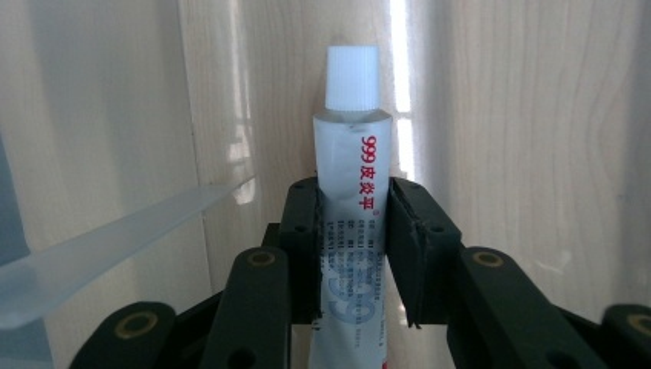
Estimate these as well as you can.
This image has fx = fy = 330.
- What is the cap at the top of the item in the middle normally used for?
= Closing and sealing it
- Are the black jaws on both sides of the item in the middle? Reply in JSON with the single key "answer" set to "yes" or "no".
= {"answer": "yes"}
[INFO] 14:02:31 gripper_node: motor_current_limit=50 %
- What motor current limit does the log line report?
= 50 %
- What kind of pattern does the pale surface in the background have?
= It has a light wood-grain pattern.
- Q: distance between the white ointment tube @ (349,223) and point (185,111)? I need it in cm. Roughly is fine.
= 8
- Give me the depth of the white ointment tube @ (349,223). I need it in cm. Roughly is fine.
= 9
